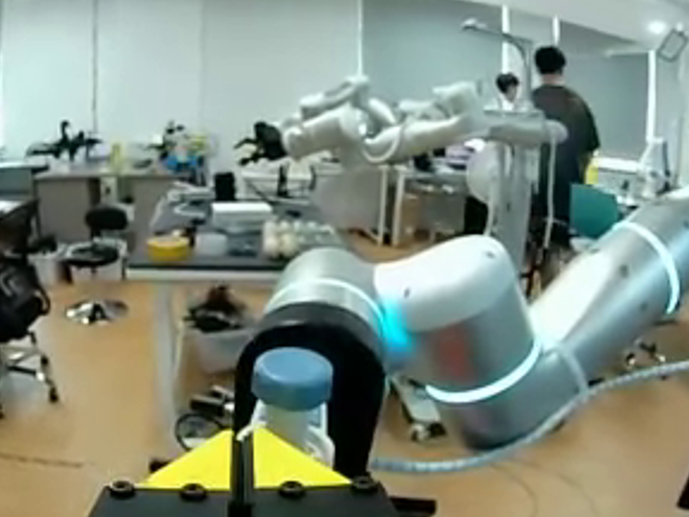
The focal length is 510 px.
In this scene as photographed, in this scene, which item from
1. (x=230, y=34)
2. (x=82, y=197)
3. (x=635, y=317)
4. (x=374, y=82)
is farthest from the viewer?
(x=374, y=82)

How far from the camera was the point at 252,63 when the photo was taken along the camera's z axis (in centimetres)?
451.5

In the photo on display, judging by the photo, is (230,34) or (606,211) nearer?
(606,211)

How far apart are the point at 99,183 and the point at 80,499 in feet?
9.006

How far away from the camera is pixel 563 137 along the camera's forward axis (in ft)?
6.263

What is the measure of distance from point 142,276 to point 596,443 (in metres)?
1.945

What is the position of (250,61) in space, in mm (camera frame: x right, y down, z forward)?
(-841, -1873, 4501)

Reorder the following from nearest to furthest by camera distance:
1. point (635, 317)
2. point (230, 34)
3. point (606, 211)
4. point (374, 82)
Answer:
point (635, 317) < point (606, 211) < point (230, 34) < point (374, 82)

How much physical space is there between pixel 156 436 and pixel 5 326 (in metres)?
0.747

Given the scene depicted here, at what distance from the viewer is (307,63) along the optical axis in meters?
4.629

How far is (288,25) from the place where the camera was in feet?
14.752

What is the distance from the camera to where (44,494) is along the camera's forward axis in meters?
1.337

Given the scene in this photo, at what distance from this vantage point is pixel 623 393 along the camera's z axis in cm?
234.1

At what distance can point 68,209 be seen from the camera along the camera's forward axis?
11.035 feet

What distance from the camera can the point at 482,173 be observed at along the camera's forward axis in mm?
2812

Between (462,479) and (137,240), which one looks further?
(137,240)

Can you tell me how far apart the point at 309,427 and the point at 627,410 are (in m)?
2.637

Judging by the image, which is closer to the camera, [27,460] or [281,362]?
[281,362]

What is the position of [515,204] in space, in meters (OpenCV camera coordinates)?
(0.784, -0.235, 2.213)

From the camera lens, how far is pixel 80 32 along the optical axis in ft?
13.451

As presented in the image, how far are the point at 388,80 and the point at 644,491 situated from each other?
170.01 inches

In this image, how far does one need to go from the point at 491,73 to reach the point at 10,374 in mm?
5147

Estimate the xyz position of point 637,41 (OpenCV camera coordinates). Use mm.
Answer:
(3890, -2633, 5288)
